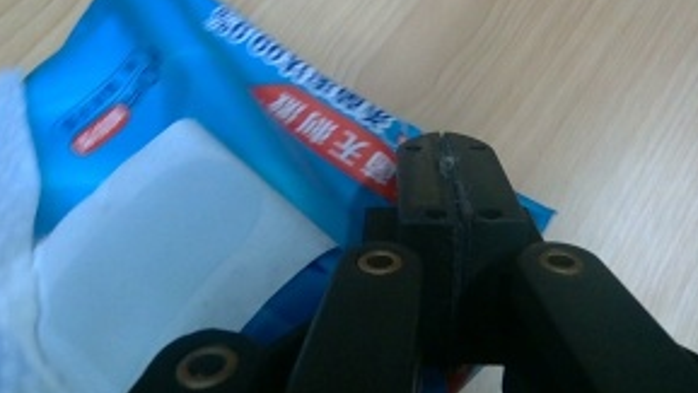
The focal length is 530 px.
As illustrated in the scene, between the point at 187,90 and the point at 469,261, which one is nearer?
the point at 469,261

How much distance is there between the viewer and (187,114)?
0.152 meters

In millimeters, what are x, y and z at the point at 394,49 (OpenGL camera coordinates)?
(15, 49, -170)

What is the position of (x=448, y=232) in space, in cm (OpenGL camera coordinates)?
(1.5, -0.6, -8.1)

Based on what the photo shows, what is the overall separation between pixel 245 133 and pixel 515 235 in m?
0.083

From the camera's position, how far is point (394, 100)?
0.166 metres

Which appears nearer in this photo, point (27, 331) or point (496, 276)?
point (496, 276)

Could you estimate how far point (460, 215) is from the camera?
0.085m

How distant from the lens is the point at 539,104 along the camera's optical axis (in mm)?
160

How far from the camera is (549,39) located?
165 mm

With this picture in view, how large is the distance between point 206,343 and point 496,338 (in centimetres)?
4.4

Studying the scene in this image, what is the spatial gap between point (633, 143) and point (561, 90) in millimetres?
27

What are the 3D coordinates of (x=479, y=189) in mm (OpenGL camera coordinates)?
(23, 1, -90)

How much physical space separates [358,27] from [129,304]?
109 mm

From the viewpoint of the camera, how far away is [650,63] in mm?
159

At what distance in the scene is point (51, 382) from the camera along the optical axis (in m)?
0.156

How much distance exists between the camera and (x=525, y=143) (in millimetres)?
157

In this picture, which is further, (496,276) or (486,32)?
(486,32)

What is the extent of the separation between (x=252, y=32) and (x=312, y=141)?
5.1 cm

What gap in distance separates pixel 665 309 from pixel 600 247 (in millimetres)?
24

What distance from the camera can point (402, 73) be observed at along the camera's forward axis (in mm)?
168
